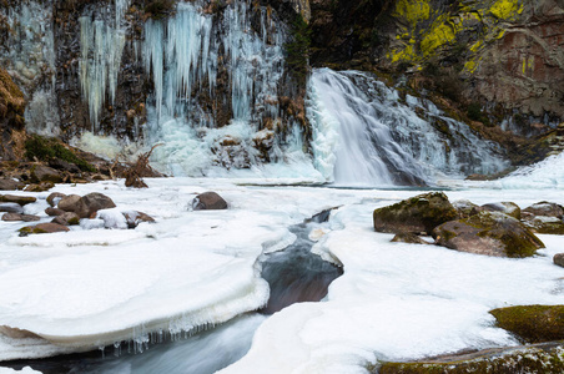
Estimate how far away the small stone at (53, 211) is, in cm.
405.1
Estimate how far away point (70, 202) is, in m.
4.168
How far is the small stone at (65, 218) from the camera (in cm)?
374.6
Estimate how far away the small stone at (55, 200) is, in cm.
454.3
